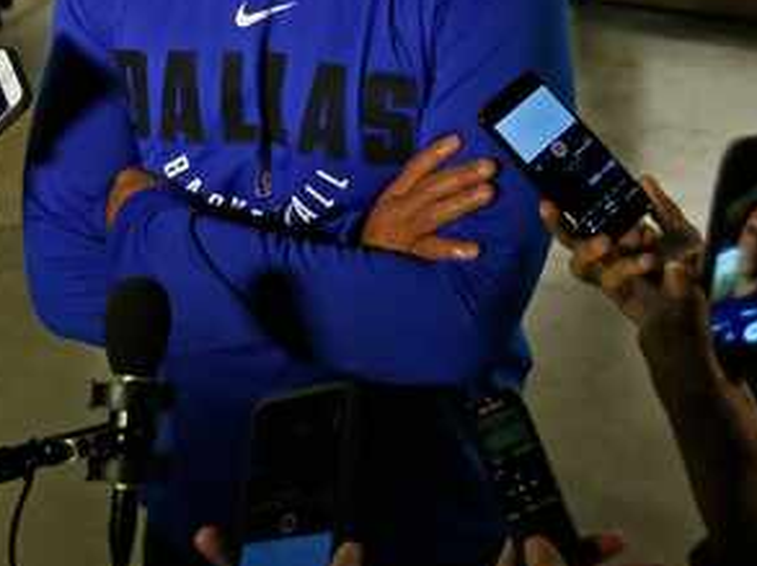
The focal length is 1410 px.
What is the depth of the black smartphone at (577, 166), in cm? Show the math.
Edges: (505, 88), (624, 235)
True size across the view ≈ 16.9 cm
Size in the image = √((624 - 505)² + (235 - 88)²) = 189 px
Depth = focal length × true size / size in the image = 1410 × 16.9 / 189 = 126.1 cm
